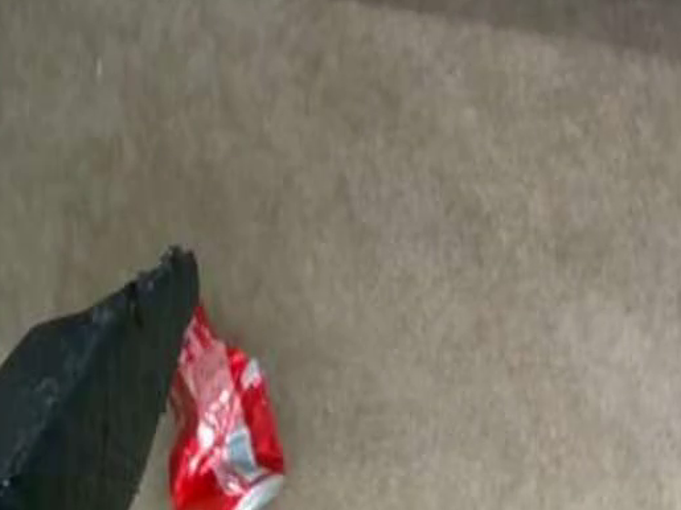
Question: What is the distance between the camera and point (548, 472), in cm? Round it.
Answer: About 47 centimeters

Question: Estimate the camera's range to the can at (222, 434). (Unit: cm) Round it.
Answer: About 42 centimeters

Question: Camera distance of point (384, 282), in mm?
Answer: About 511 millimeters

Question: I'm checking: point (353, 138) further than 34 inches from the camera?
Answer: Nope

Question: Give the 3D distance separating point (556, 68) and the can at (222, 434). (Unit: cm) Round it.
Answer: About 40 centimeters

